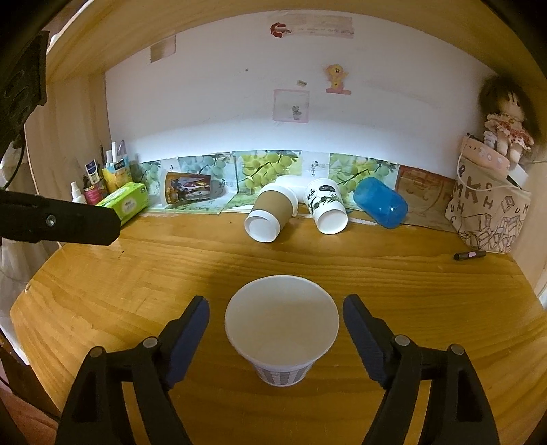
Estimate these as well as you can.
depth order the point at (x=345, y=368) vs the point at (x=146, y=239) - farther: point at (x=146, y=239)
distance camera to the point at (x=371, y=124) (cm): 34.4
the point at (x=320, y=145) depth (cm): 39.5
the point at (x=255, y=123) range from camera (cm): 39.0
